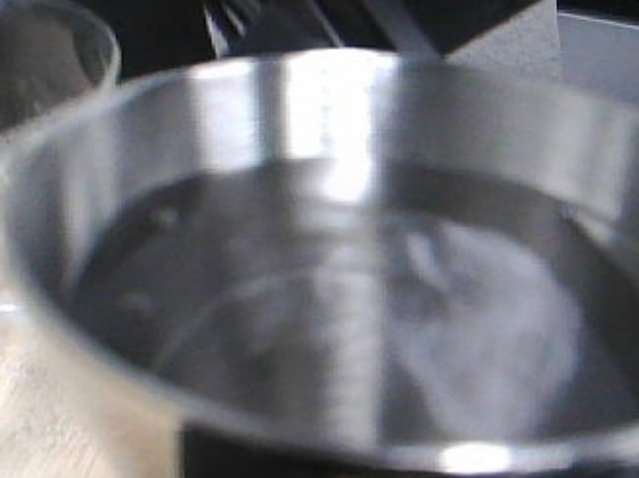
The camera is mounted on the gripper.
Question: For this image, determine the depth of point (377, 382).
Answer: About 0.116 metres.

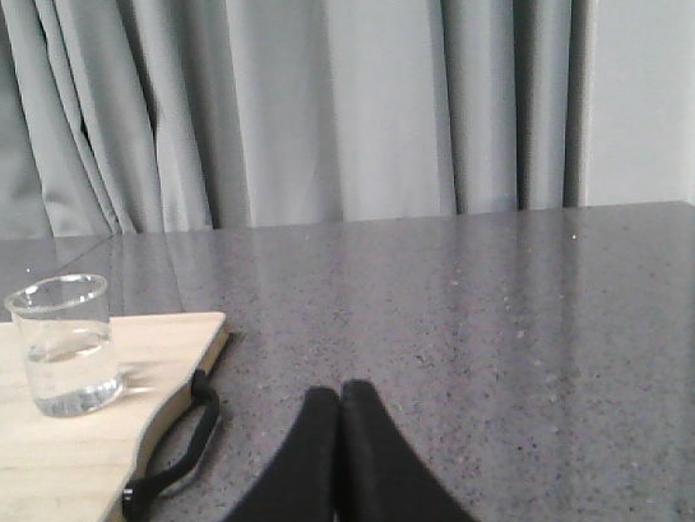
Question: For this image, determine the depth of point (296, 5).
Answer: About 0.696 metres.

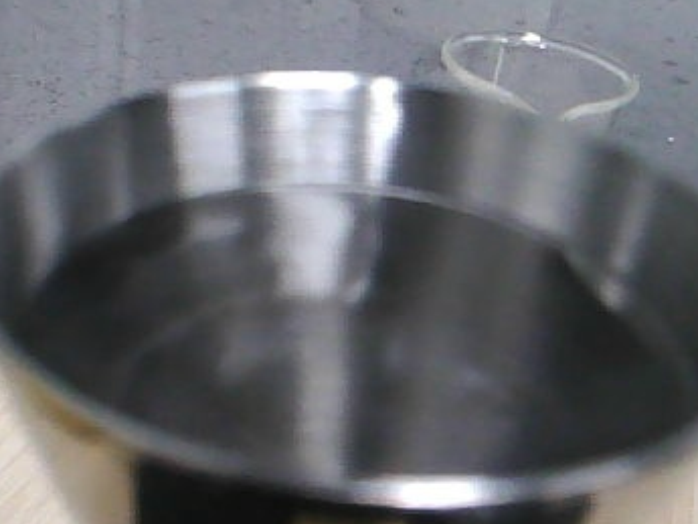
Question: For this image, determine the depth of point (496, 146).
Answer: About 0.110 metres.

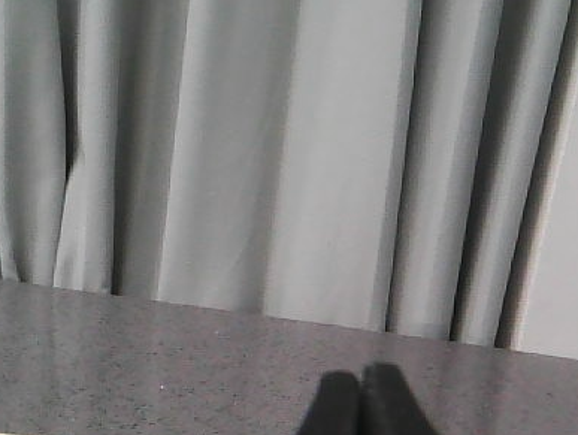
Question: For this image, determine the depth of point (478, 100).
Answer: About 0.728 metres.

